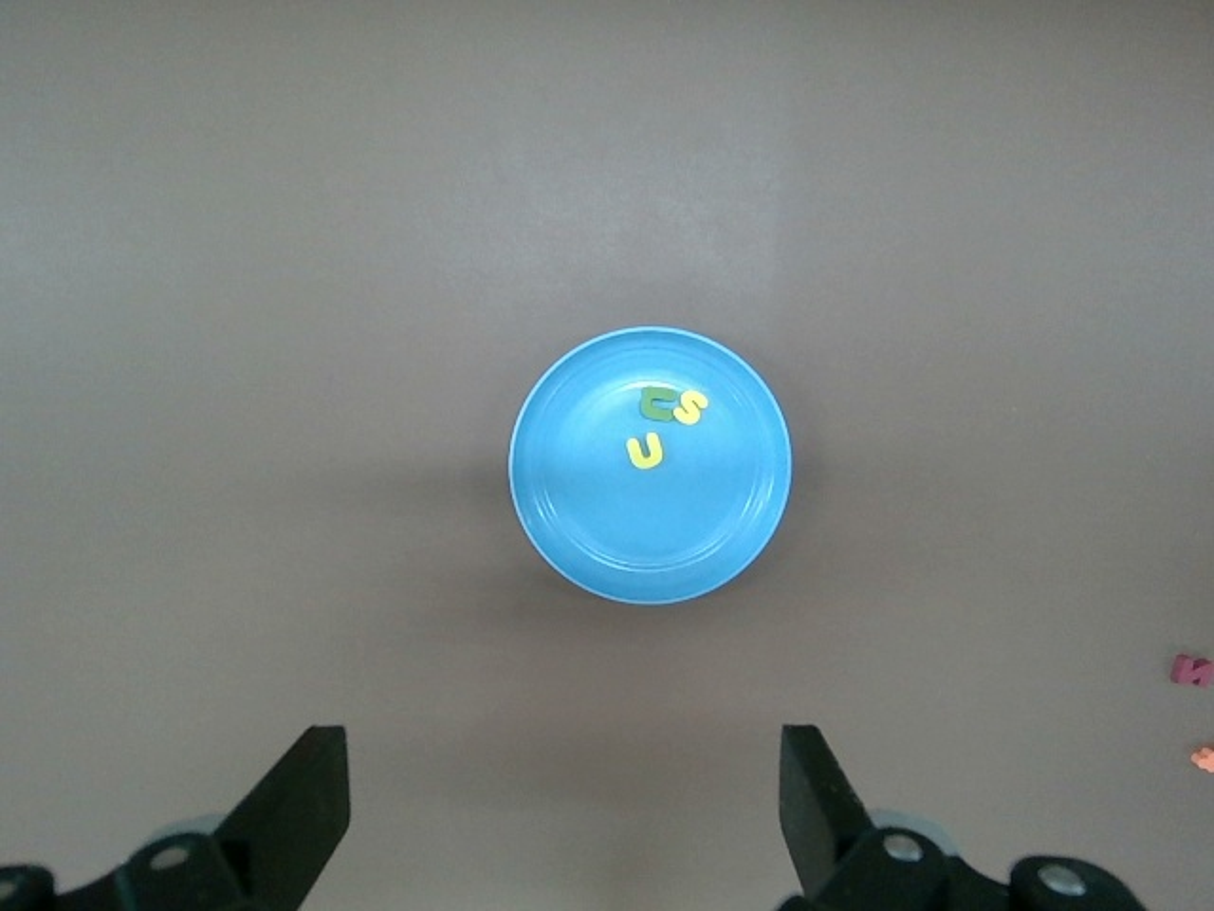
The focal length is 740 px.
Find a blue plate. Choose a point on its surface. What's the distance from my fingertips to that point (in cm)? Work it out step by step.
Where the fingertips would meet: at (566, 741), depth: about 16.4 cm
Blue plate: at (651, 454), depth: about 52.7 cm
Forward = object depth - fingertip depth = 52.7 - 16.4 = 36.3 cm
Right of the fingertips: about 3.8 cm
Down from the fingertips: about -6.9 cm
Total distance = sqrt(forward^2 + right^2 + down^2) = sqrt(36.3^2 + 3.8^2 + (-6.9)^2) = 37.1 cm
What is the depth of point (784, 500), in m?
0.52
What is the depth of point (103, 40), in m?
0.49
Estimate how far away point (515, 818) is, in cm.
58.4
